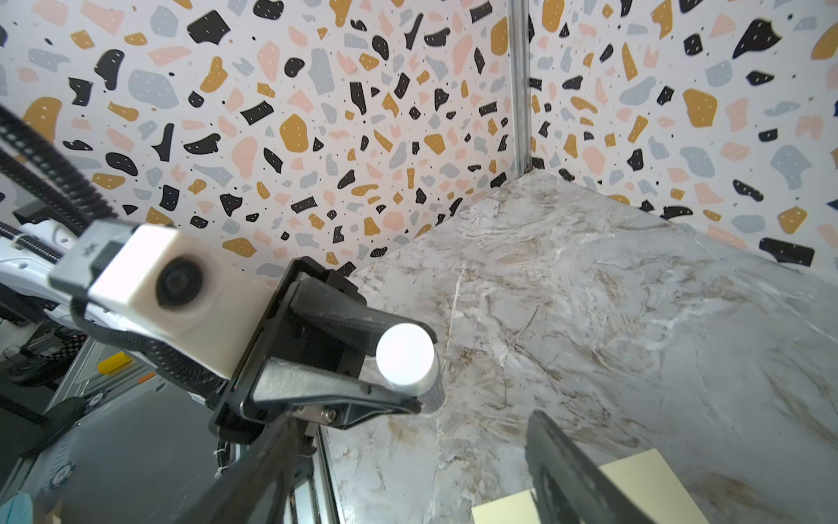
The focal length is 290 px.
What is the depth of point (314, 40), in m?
0.539
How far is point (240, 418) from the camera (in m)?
0.151
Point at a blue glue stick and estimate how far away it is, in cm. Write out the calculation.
Pixel: (404, 356)
Edges: (386, 380), (438, 357)
Apparent span = sqrt((438 - 386)^2 + (380 - 357)^2) = 57 px
Real span ≈ 2.2 cm
Depth = focal length * real span / apparent span = 290 * 2.2 / 57 = 11.2 cm
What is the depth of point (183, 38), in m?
0.465
